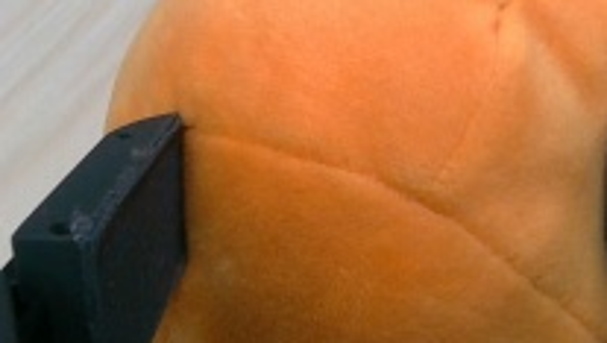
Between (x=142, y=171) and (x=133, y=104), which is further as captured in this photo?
(x=133, y=104)

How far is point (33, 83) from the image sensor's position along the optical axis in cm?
23.0

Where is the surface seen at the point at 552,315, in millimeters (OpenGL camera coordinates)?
(33, -19, -83)

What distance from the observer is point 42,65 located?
0.23 meters

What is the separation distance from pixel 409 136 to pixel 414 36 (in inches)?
0.53

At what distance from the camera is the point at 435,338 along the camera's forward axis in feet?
0.27

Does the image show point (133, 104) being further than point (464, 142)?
Yes

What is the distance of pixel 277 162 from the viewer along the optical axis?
8.6 cm

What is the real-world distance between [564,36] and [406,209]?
0.04 m

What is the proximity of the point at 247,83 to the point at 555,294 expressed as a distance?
0.05 meters

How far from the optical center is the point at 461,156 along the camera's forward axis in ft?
0.26

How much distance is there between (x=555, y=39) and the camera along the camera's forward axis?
0.09 meters

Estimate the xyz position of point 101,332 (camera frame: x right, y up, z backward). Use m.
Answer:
(-0.020, -0.016, -0.067)

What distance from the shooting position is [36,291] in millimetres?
66

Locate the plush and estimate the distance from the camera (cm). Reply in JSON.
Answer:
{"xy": [420, 171], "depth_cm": 8.1}

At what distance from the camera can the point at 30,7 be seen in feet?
0.84
